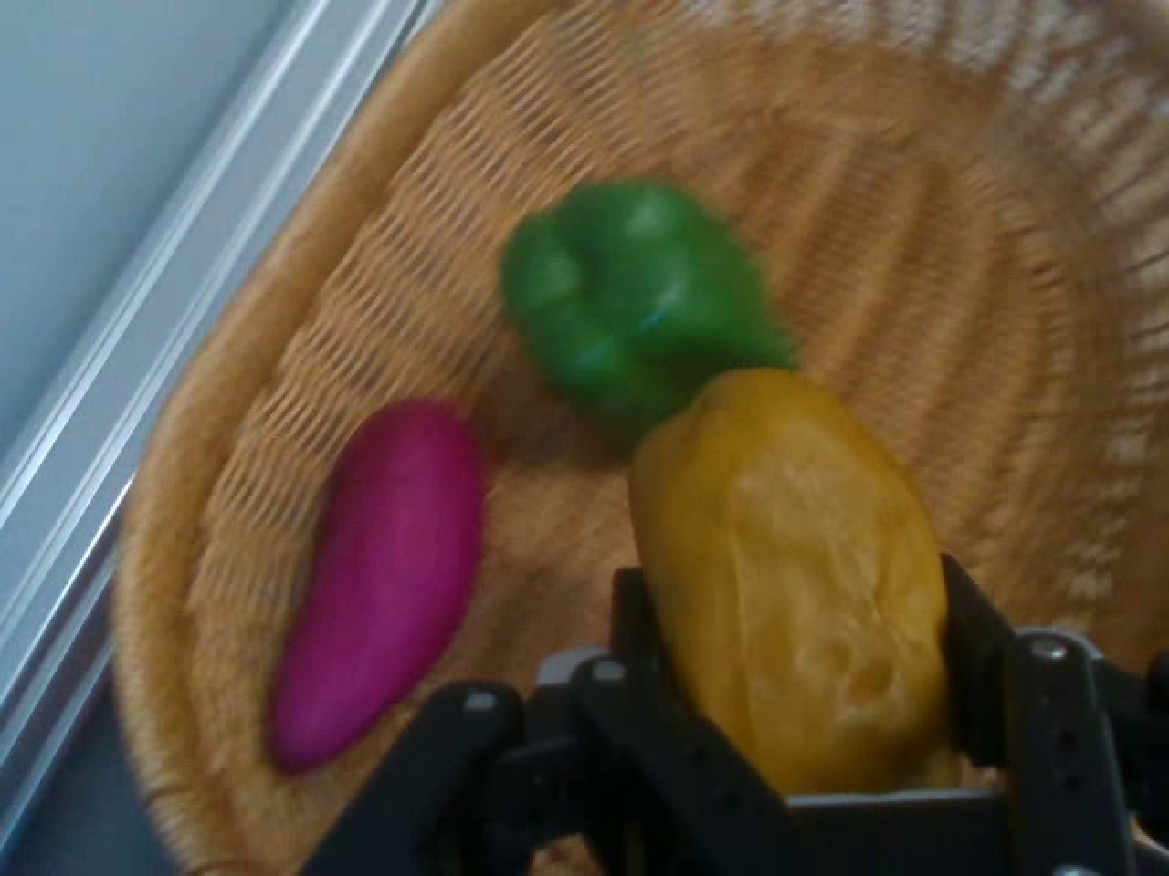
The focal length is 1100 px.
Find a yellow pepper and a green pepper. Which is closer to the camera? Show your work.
Yellow pepper: at (795, 575), depth ~ 15.7 cm
Green pepper: at (631, 302), depth ~ 29.2 cm
Compare the depths: 15.7 < 29.2
Closer to the camera: yellow pepper
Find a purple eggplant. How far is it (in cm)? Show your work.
Pixel: (386, 575)
Opposite edges: (339, 754), (439, 401)
Size in the image = sqrt((439 - 339)**2 + (754 - 401)**2) = 367 px
Actual size ~ 10.5 cm
Depth = focal length * actual size / size in the image = 1100 * 10.5 / 367 = 31.5 cm
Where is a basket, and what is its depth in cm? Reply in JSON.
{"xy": [950, 203], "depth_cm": 36.3}
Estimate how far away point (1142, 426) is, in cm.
31.9
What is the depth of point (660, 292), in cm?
29.0
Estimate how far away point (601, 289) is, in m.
0.296
